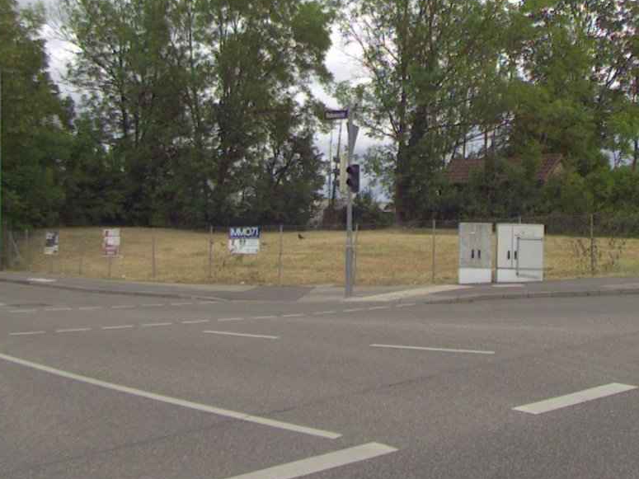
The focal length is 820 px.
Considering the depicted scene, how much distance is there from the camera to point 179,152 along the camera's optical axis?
142ft

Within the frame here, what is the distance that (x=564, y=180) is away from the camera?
38.5 metres

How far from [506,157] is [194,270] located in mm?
20004

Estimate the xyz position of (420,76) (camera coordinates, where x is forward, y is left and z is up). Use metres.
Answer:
(33.70, -4.16, 6.52)

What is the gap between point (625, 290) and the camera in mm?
16934

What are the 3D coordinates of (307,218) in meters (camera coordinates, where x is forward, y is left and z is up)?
(47.74, 0.67, 1.21)

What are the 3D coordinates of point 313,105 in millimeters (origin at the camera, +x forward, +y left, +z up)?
(47573, 318, 7564)

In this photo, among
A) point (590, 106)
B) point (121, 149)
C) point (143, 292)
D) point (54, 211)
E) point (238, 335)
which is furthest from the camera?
point (121, 149)

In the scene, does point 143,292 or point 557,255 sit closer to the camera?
point 143,292

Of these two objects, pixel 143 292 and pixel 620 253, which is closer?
pixel 143 292

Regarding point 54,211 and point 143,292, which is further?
point 54,211

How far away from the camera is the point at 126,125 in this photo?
46848mm

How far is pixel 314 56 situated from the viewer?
155 feet

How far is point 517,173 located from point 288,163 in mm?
14517

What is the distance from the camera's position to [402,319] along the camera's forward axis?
41.8 ft

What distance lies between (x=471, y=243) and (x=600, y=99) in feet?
98.9

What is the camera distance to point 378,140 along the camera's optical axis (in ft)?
122

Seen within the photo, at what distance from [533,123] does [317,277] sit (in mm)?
21655

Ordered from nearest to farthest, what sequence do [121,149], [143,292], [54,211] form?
1. [143,292]
2. [54,211]
3. [121,149]

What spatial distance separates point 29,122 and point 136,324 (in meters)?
25.2

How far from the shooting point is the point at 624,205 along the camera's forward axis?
3610 centimetres

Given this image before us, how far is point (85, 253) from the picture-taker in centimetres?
3331

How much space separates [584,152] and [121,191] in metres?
25.0
